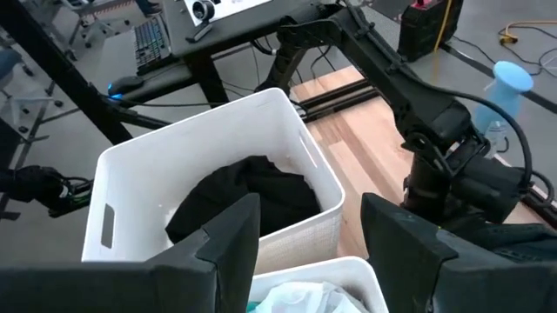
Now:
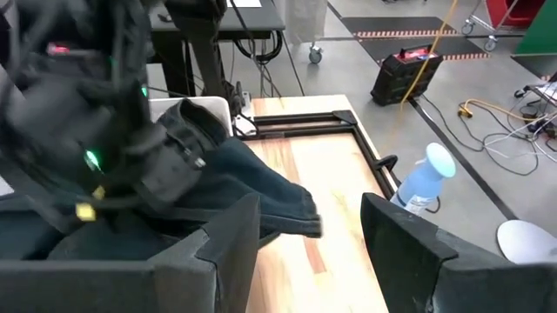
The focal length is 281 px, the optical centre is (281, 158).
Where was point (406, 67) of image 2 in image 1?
[429, 13]
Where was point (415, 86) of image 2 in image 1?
[444, 29]
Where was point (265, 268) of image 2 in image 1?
[357, 233]
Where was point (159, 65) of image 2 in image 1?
[197, 84]
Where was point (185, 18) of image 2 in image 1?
moved
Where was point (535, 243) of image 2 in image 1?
out of view
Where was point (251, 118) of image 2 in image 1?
[300, 103]
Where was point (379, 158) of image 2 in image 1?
hidden
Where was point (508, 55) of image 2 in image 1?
out of view
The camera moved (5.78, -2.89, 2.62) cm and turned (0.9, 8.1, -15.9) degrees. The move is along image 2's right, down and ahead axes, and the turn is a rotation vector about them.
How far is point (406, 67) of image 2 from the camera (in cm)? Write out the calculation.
Match in image 1: (429, 13)
Lens distortion: small
With the camera's turn undone = (429, 13) rotated by (-0.9, -8.1, 15.9) degrees = (411, 65)
Shift in x = 411 − 406 = 5 px, too small to triangulate
Depth ≈ 218.9 cm
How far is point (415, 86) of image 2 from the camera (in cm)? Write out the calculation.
Match in image 1: (444, 29)
Lens distortion: small
With the camera's turn undone = (444, 29) rotated by (-0.9, -8.1, 15.9) degrees = (420, 84)
Shift in x = 420 − 415 = 5 px, too small to triangulate
Depth ≈ 247.3 cm
